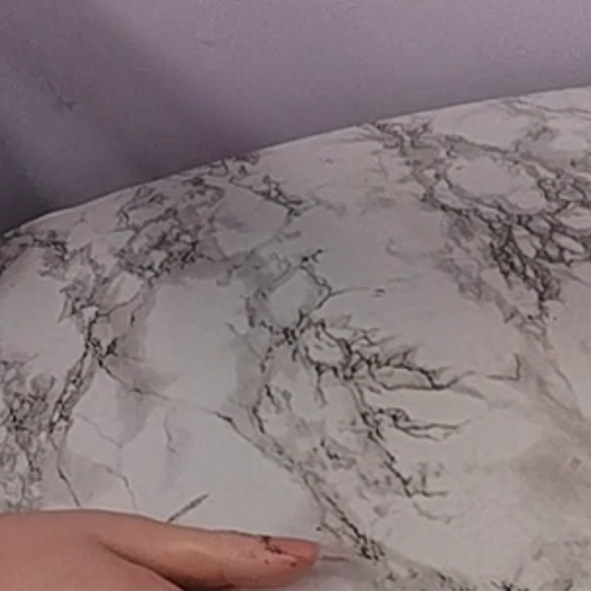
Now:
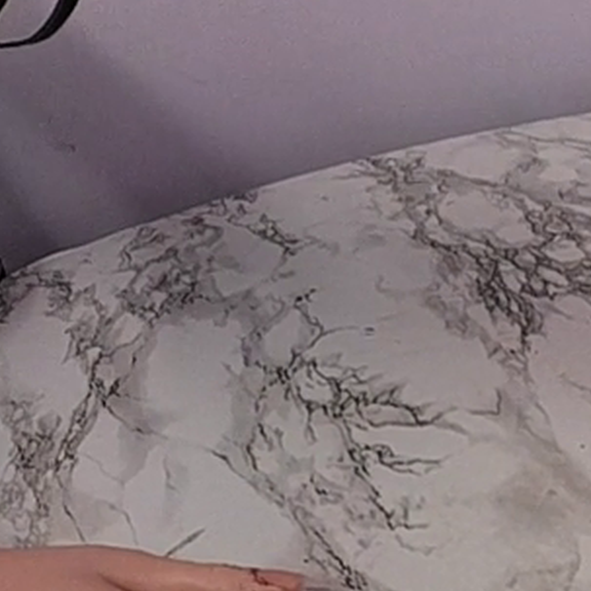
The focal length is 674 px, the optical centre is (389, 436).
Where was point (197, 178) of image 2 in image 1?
[198, 139]
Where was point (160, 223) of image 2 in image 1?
[159, 183]
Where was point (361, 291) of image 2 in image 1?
[370, 253]
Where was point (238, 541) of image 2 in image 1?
[245, 507]
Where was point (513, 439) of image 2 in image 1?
[535, 406]
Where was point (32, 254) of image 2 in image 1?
[25, 214]
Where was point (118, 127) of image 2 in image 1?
[117, 86]
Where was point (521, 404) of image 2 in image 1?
[541, 370]
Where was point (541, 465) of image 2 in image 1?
[564, 433]
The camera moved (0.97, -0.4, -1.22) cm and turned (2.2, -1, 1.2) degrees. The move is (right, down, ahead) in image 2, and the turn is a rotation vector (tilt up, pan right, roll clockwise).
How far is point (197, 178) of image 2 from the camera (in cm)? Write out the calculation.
Match in image 1: (198, 139)
Lens distortion: too large to triangulate
Depth ≈ 60.2 cm
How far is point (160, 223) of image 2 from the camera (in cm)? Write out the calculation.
Match in image 1: (159, 183)
Lens distortion: too large to triangulate
Depth ≈ 53.6 cm
